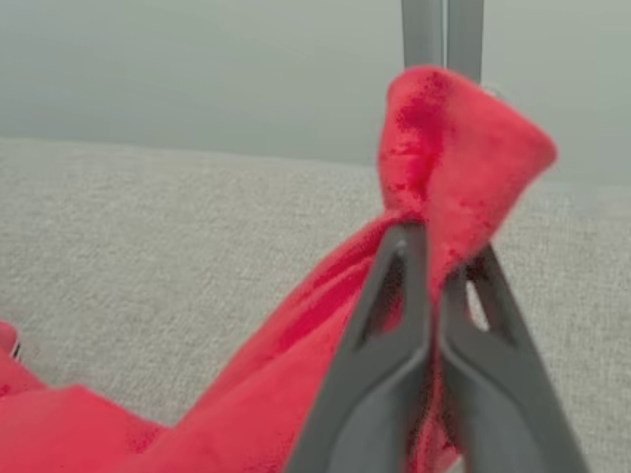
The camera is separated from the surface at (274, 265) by 312 millimeters.
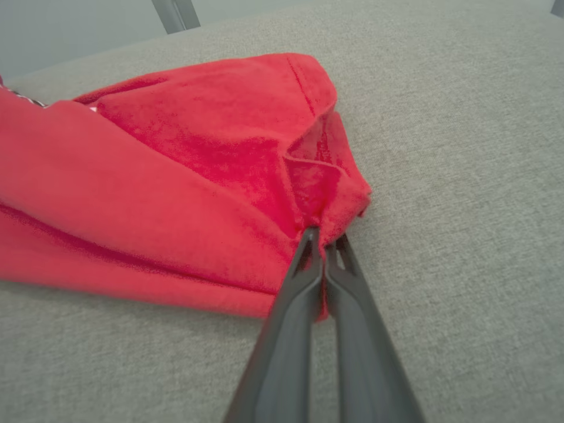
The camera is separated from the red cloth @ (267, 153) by 144 millimeters.
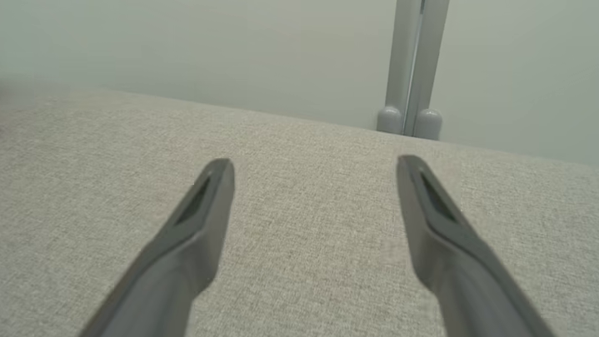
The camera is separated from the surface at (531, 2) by 513 millimeters.
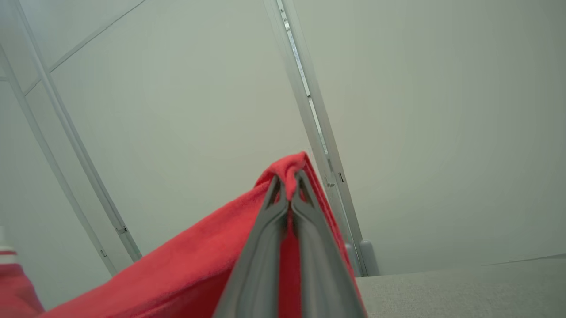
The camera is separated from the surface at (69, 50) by 707 millimeters.
